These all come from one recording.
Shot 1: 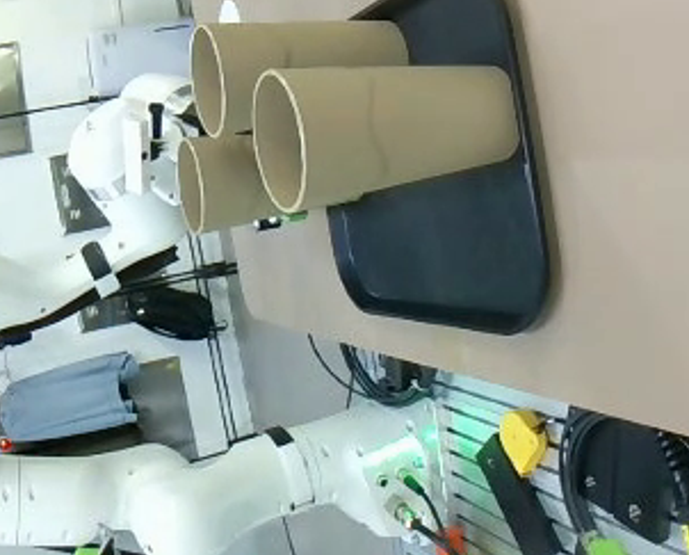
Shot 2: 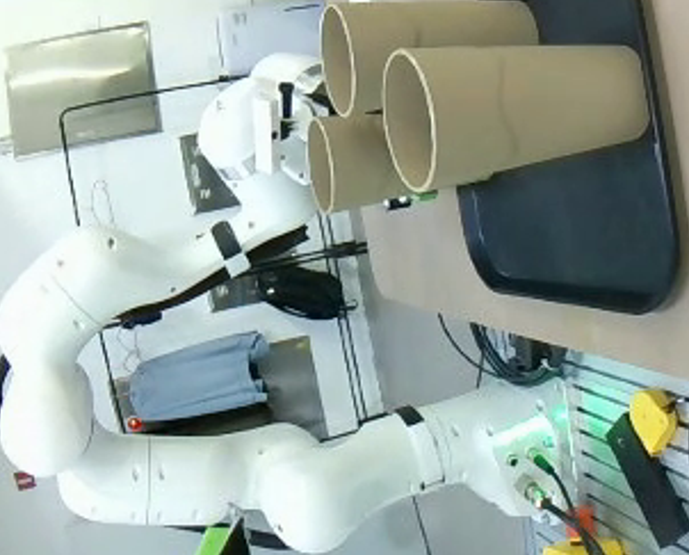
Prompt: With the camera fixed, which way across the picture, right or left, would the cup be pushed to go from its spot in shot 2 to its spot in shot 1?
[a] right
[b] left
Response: b

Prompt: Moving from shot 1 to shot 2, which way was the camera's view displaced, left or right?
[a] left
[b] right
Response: a

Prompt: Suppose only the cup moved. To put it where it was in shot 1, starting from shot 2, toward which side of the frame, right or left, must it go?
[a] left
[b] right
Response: a

